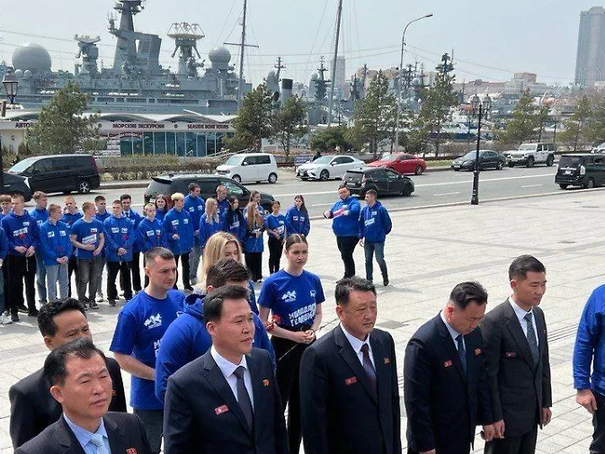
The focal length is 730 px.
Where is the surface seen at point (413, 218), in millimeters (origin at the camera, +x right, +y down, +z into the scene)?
(3634, -254, 23935)

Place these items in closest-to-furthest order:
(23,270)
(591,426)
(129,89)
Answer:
(591,426)
(23,270)
(129,89)

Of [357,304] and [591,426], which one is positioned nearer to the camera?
[357,304]

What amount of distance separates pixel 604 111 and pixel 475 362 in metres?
67.6

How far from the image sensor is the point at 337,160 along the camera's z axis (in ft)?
131

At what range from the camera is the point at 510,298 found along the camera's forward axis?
5063 millimetres

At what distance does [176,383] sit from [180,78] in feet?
257

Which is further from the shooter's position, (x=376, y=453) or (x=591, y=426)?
(x=591, y=426)

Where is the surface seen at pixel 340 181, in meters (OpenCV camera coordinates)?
(1.99, -2.37, 38.43)

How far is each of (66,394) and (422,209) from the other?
966 inches

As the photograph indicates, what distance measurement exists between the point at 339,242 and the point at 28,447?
1077cm

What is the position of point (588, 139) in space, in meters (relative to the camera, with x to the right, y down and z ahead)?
(26.64, -8.08, 68.02)

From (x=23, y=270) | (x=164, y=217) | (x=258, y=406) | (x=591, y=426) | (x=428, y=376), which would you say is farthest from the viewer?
(x=164, y=217)

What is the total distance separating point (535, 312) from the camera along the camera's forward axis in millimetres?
5042

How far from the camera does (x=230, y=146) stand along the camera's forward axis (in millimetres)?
51058

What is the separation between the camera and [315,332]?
6.27 meters

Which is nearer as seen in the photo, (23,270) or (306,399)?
(306,399)

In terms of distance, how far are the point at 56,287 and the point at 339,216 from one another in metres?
4.99

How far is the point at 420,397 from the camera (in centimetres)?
447

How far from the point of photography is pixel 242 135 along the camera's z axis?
50077 mm

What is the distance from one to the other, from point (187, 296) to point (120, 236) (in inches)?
268

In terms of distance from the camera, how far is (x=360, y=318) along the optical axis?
13.7 ft

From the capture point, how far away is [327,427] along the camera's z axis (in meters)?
4.19
